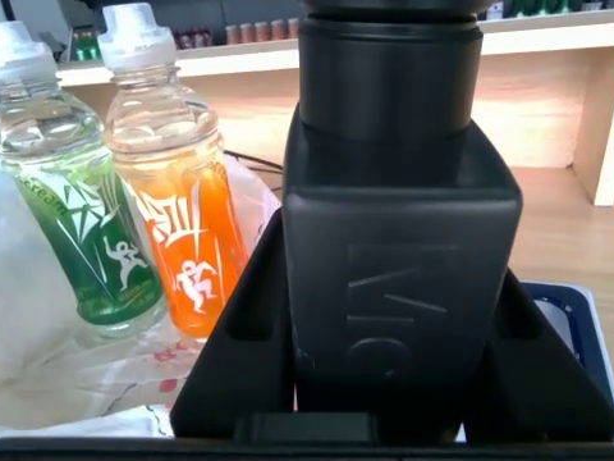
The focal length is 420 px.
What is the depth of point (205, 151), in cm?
24.4
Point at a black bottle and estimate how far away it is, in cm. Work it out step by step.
Location: (404, 197)
Edges: (284, 206), (521, 206)
Size in pixels = 521 - 284 = 237 px
True size ≈ 3.3 cm
Distance from the camera = focal length · true size / size in pixels = 420 · 3.3 / 237 = 5.8 cm
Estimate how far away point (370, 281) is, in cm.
6.4
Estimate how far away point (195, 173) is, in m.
0.24
